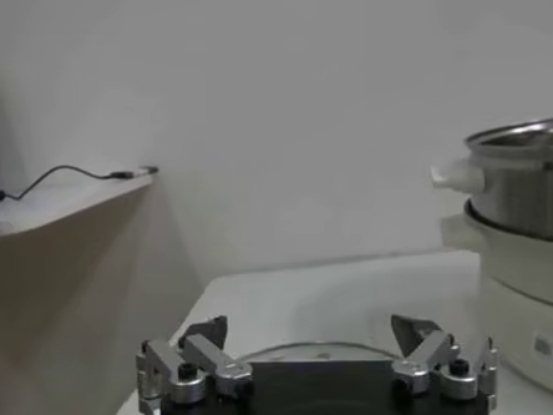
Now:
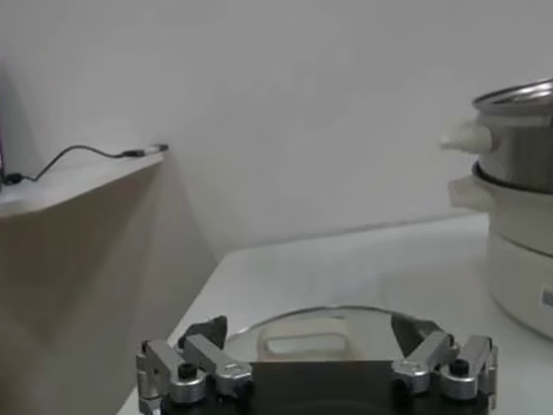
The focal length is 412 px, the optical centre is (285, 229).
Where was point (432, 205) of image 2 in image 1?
[422, 238]
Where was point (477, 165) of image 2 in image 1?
[469, 204]
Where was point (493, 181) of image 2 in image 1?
[486, 222]
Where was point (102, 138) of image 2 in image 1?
[89, 158]
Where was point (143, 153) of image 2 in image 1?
[132, 175]
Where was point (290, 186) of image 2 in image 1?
[280, 214]
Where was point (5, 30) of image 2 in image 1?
out of view
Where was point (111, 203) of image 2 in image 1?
[96, 224]
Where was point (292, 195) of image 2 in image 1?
[281, 223]
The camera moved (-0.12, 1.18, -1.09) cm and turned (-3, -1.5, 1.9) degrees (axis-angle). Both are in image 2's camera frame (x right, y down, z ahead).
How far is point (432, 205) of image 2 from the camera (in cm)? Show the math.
Same point in image 1: (422, 238)
Lens distortion: small
With the camera's turn undone = (422, 238) rotated by (3, 1.5, -1.9) degrees = (434, 212)
Parallax in y = 212 - 205 = 7 px, too small to triangulate
Estimated depth: about 73.7 cm
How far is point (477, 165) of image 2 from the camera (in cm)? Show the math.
Same point in image 1: (469, 204)
Lens distortion: small
With the camera's turn undone = (469, 204) rotated by (3, 1.5, -1.9) degrees = (482, 175)
Parallax in y = 175 - 165 = 10 px
Pixels from centre = 175 - 229 = -54 px
Depth = (focal length * move down - pixels from centre * move ahead) / parallax = (412 * 1.18 - (-54) * (-1.09)) / 10 = (486.16 - 58.86) / 10 = 427.3 / 10 = 42.7 cm
